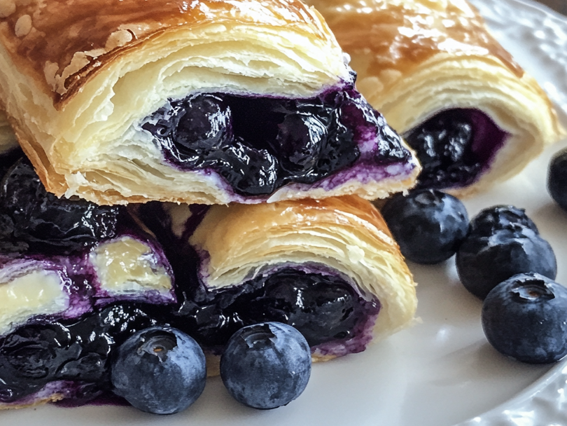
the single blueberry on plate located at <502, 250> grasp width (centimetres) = 1.7
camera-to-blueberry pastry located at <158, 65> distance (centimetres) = 21.2
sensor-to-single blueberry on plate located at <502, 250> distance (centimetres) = 24.7
